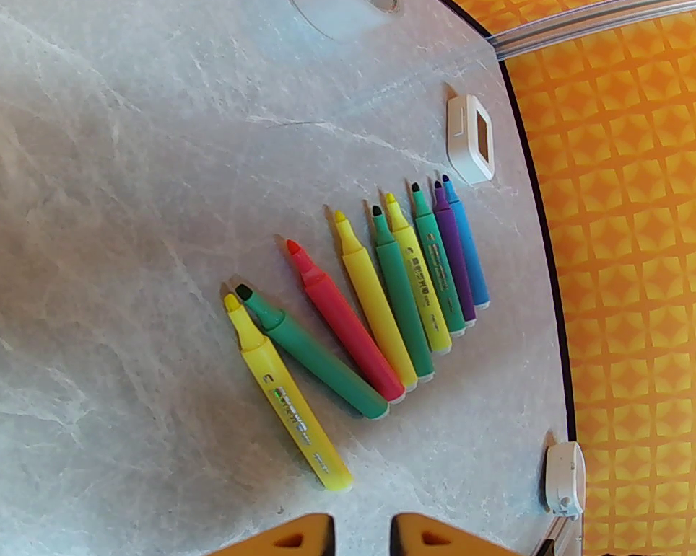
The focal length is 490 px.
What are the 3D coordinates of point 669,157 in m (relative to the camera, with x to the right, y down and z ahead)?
(0.484, -0.183, 0.589)

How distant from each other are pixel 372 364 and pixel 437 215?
158mm

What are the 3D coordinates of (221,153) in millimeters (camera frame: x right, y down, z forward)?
(-63, -62, 231)

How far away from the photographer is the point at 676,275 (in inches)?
23.70

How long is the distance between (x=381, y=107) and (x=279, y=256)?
0.17 m

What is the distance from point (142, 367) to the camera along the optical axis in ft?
0.59

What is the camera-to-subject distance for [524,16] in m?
0.64

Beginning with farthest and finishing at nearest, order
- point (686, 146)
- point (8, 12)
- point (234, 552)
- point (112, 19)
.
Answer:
point (686, 146)
point (112, 19)
point (8, 12)
point (234, 552)

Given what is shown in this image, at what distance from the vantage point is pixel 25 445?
0.443 ft

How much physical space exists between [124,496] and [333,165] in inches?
8.78

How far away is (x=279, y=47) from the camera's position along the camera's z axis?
10.83 inches

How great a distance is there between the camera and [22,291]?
145mm

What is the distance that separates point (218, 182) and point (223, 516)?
0.16 meters

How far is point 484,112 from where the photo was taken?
0.47 metres

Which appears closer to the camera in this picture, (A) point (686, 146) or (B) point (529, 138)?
(A) point (686, 146)

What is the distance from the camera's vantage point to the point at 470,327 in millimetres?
419

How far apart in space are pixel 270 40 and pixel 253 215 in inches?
4.67

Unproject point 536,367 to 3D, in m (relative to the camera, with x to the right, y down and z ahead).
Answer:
(0.228, 0.108, 0.549)

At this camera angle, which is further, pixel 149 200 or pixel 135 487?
pixel 149 200

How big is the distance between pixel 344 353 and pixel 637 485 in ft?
2.25

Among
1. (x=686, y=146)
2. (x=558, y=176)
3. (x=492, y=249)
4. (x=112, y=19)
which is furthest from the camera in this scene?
(x=558, y=176)

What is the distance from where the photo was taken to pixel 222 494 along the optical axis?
0.652ft
